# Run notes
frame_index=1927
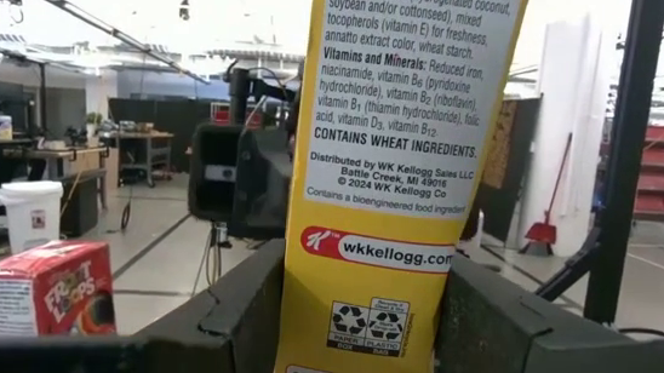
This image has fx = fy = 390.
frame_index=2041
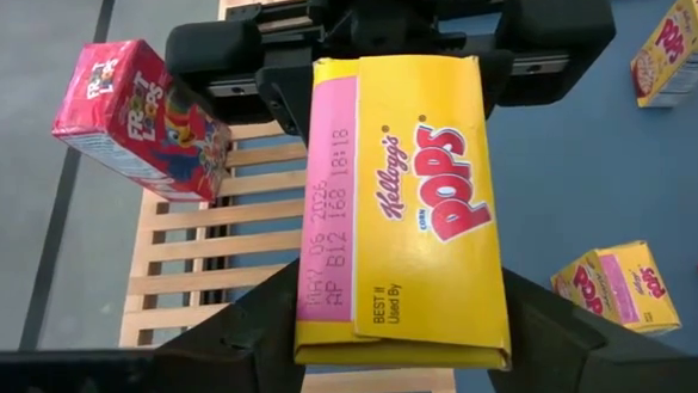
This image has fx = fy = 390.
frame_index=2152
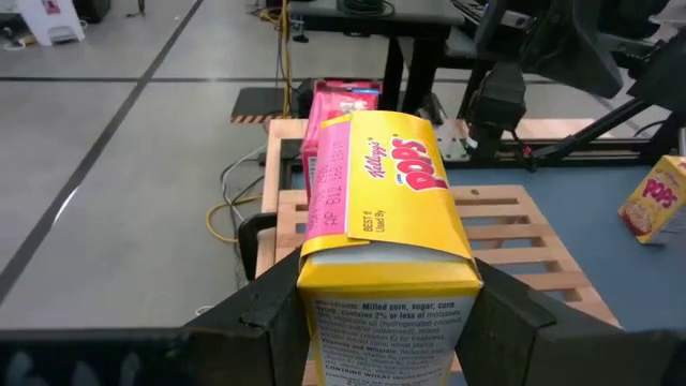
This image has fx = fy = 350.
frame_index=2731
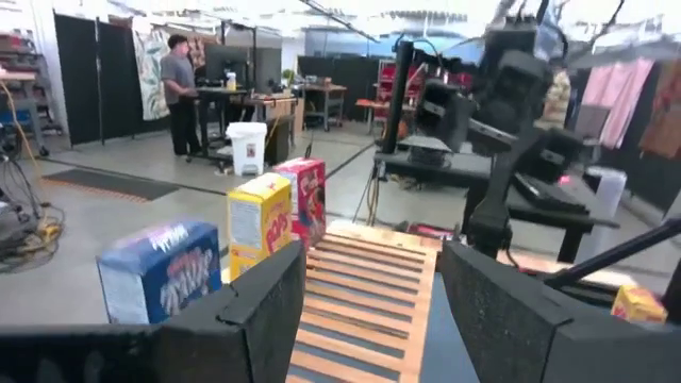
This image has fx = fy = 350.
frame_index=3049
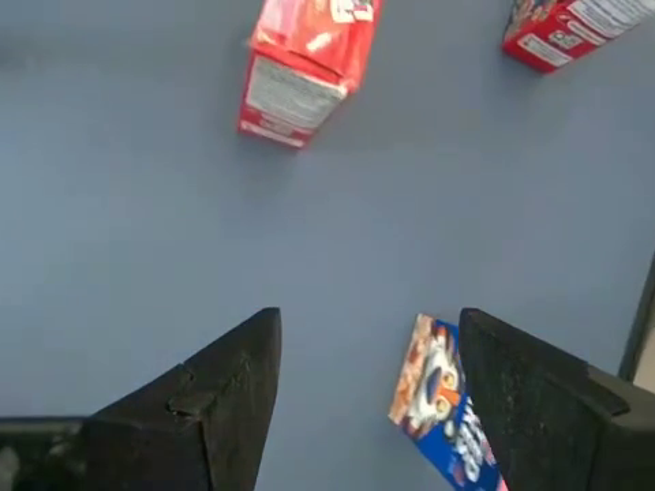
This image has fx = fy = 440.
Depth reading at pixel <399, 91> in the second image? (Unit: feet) 0.3
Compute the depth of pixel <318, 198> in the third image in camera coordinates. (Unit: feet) 0.3
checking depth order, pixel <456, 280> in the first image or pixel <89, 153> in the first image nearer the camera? pixel <456, 280> in the first image
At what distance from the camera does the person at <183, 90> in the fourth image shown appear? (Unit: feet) 13.6
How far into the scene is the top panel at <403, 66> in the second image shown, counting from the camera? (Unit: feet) 0.3
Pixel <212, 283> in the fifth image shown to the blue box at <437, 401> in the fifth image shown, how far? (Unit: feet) 0.5
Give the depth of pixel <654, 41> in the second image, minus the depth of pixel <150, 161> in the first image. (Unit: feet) -17.3
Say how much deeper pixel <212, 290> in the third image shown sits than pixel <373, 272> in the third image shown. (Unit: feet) 4.3
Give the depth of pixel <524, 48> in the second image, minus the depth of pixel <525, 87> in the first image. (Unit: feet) -15.3
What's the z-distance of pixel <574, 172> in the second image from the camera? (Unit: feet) 1.5
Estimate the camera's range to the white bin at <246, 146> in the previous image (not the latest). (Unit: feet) 13.8
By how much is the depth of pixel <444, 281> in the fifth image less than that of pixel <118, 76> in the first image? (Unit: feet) 16.3
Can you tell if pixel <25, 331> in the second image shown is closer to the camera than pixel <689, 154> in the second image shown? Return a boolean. false
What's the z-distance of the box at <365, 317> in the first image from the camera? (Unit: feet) 0.3
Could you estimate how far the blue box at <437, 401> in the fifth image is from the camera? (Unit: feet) 0.8
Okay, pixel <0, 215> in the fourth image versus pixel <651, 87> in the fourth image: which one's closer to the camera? pixel <0, 215> in the fourth image
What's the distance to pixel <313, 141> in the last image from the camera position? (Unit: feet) 0.9
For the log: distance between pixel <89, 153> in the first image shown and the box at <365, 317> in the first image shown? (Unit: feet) 17.3
